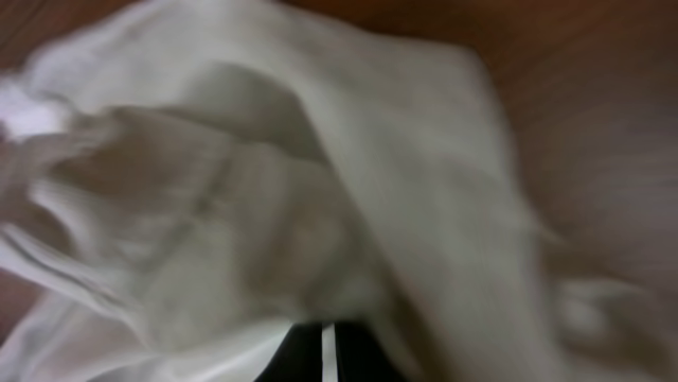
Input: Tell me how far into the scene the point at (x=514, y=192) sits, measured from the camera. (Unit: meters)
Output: 0.090 m
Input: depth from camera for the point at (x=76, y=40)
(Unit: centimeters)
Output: 9.7 cm
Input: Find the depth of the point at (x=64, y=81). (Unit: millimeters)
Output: 100 mm
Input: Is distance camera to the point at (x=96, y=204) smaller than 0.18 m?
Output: yes
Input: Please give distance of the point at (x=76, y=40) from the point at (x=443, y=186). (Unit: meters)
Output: 0.111 m
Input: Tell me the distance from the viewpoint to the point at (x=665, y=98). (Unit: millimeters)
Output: 75 mm
